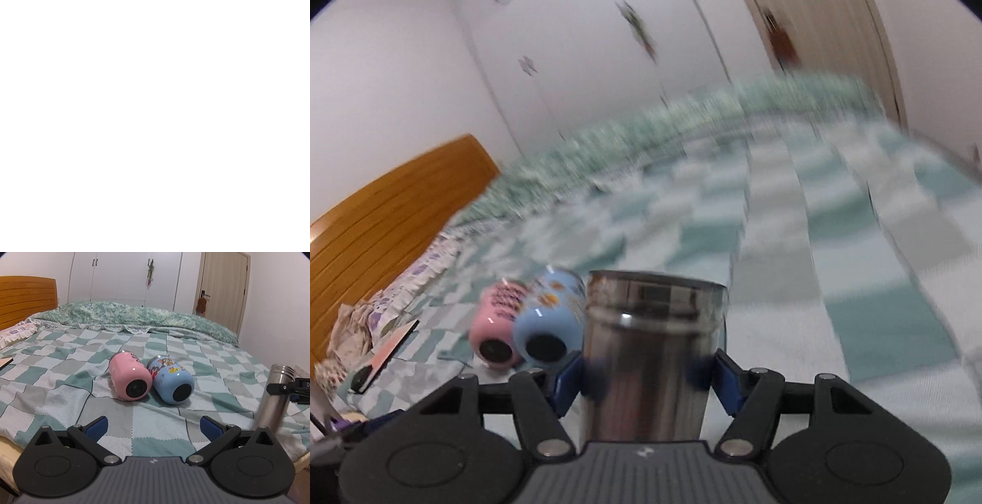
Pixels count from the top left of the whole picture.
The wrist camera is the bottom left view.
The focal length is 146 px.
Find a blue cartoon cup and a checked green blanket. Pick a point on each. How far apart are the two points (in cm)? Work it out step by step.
Blue cartoon cup: at (171, 384), depth: about 29.0 cm
Checked green blanket: at (58, 368), depth: about 39.2 cm
Gap across the image: about 35.0 cm
Depth gap = 39.2 - 29.0 = 10.2 cm
Straight-line distance = sqrt(gap across the image^2 + depth gap^2) = sqrt(35.0^2 + 10.2^2) = 36.5 cm
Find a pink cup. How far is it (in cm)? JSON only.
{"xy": [129, 378], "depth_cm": 28.3}
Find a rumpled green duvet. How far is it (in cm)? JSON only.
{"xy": [135, 316], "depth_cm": 100.4}
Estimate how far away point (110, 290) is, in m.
1.808
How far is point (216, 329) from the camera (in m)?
1.034
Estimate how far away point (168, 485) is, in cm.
4.6
